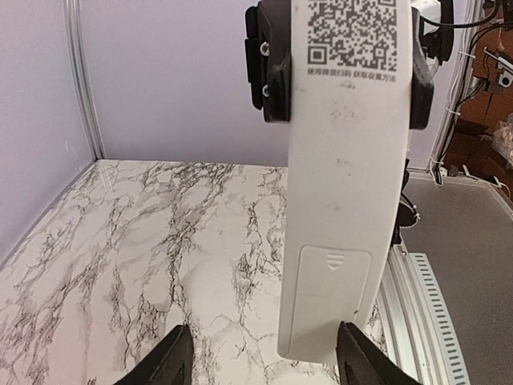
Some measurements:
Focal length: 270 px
Query: Going by the picture from the wrist, should the gripper shift up or shift down to point at the QR code? Answer in JSON.
Result: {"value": "up"}
Query: What's the depth to the QR code? (Unit: cm) Answer in JSON.
Result: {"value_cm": 6.3}
Query: to reach the QR code do the jaws go right? Answer in JSON.
Result: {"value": true}
